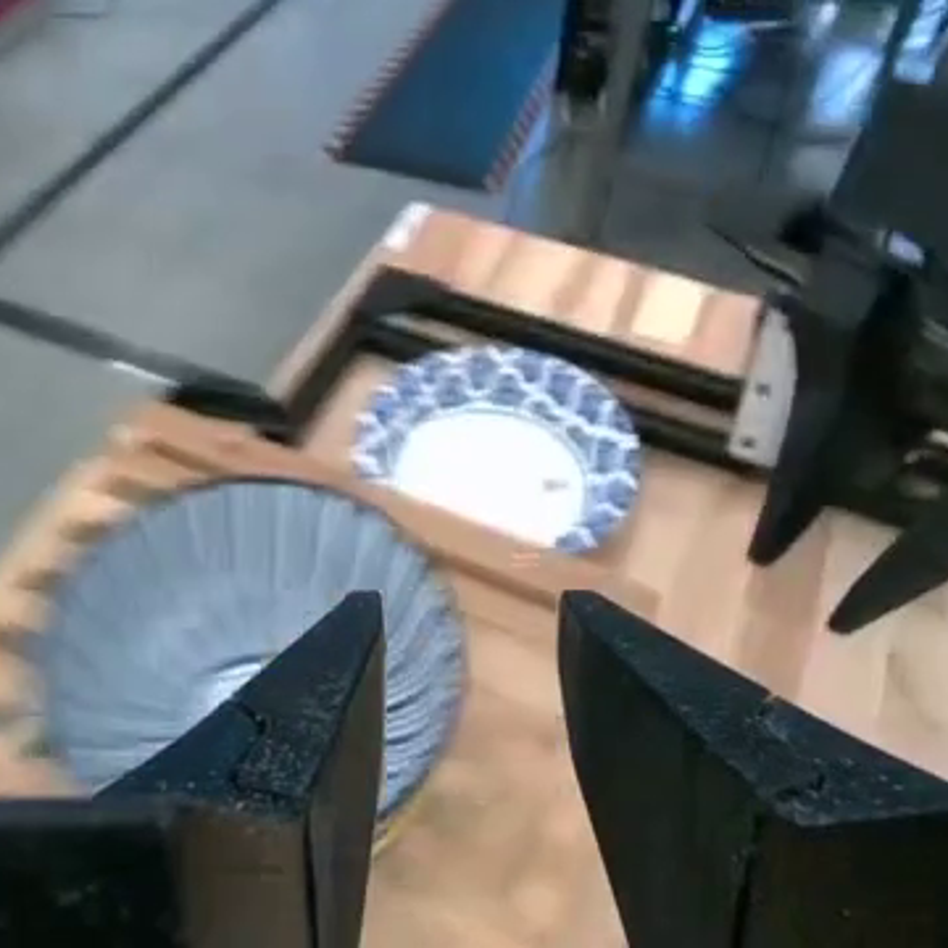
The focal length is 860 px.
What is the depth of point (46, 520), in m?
0.372
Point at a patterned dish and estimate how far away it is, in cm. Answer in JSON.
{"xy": [496, 433], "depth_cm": 62.5}
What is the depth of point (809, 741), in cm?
6.6
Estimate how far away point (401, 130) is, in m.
2.484
